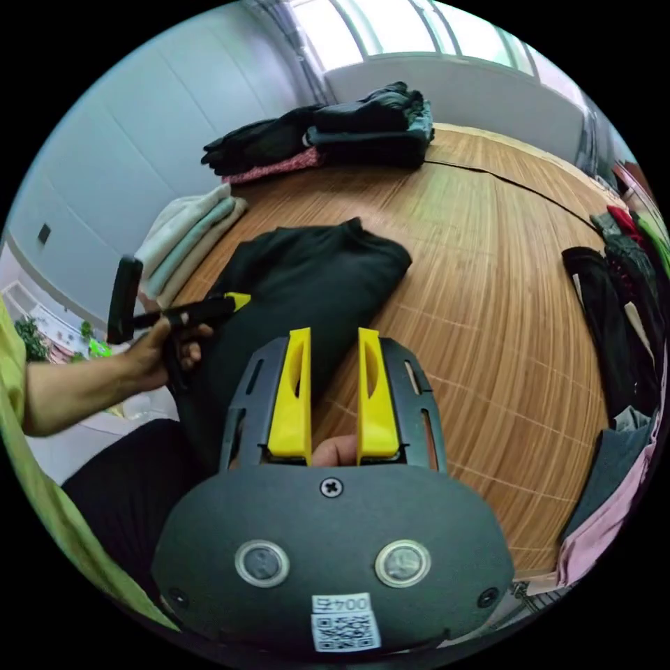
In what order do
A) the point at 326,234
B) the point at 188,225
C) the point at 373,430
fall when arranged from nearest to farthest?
the point at 373,430 → the point at 326,234 → the point at 188,225

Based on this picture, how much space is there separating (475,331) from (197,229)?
686 mm

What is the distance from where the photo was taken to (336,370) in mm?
229

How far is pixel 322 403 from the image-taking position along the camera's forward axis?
0.719ft

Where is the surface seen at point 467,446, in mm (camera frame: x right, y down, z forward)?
(134, 107, 156)

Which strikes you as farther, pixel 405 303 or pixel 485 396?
pixel 405 303

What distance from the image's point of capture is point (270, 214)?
0.468 m

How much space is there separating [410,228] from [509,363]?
10.44 inches

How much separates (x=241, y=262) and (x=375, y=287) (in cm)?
25.2

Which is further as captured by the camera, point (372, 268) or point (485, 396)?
point (372, 268)

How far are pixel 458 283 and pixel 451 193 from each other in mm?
274

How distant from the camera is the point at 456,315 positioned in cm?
21.6

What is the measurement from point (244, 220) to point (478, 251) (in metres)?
0.636

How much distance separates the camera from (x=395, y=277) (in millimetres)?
246

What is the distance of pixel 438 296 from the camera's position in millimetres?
233

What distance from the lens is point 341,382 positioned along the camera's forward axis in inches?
8.79

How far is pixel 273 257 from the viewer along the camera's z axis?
309 millimetres

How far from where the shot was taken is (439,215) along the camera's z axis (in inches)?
11.58

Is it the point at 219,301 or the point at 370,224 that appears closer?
the point at 219,301

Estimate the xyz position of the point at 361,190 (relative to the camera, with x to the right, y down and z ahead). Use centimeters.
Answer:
(5.9, -37.2, 39.4)

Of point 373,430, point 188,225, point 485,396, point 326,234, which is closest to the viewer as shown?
point 373,430

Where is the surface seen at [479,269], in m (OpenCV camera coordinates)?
(0.208, -0.106, 0.230)

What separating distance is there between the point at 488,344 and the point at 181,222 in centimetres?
73.1
